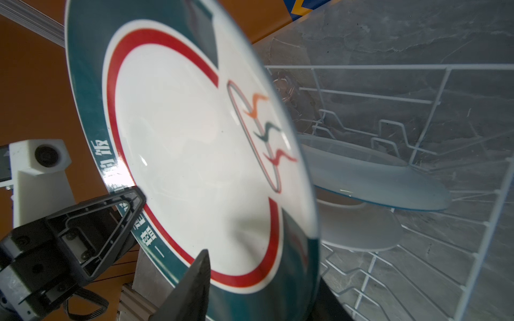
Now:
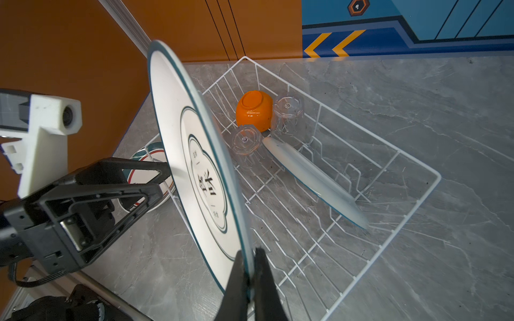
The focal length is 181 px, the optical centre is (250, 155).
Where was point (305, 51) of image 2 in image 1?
[293, 12]
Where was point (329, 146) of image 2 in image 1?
[348, 117]
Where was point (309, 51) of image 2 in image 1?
[297, 10]
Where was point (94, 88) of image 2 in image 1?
hidden
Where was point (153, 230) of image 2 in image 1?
hidden
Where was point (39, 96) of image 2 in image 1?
moved
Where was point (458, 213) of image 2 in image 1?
out of view
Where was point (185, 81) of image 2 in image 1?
moved
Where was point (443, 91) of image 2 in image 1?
out of view
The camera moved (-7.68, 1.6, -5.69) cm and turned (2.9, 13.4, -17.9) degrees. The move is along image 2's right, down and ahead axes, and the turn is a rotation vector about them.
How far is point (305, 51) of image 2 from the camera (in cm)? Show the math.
Same point in image 1: (293, 12)
Lens distortion: small, but non-square pixels can throw off triangulation
Estimated depth ≈ 57.6 cm
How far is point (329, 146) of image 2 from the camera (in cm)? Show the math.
Same point in image 1: (348, 117)
Lens distortion: small
Without the rotation = (348, 117) rotated by (-2.9, -13.4, 17.9) degrees = (303, 152)
Disparity in x = 303 - 329 = -26 px
Pixels from centre = 303 - 250 = 53 px
Depth = (focal length · move right - pixels from centre · move ahead) / disparity = (181 · (-7.68) - 53 · (-5.69)) / (-26) = (-1390.08 - (-301.57)) / (-26) = -1088.51 / (-26) = 41.9 cm
